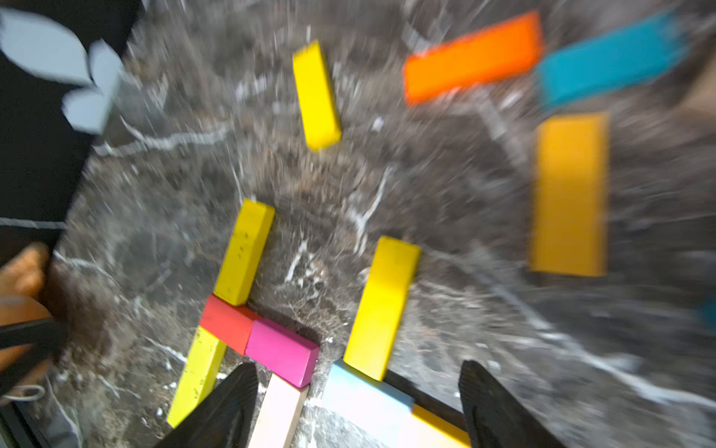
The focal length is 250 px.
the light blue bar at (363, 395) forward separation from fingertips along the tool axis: 4.7 cm
